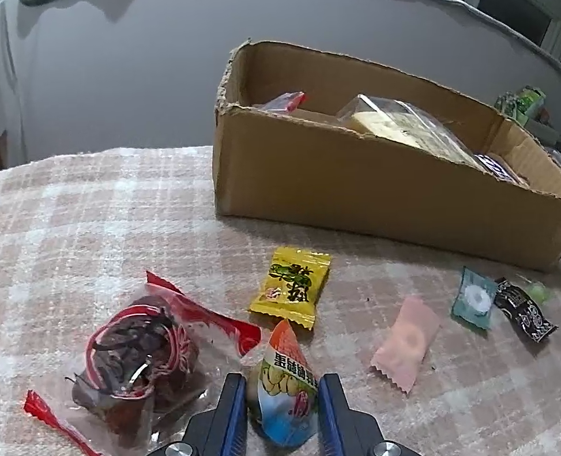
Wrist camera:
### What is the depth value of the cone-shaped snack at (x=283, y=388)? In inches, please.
3.9 in, roughly.

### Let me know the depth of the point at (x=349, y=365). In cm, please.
Its depth is about 13.7 cm.

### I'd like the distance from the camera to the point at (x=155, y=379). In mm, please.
Roughly 91 mm from the viewpoint.

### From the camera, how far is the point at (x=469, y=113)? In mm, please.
305 mm.

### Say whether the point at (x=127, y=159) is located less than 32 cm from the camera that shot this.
Yep.

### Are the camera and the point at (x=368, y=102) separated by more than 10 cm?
Yep.

